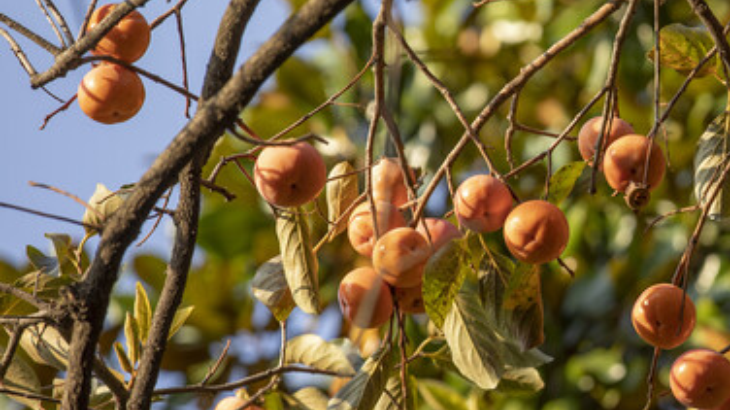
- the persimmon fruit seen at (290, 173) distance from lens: 1.5 m
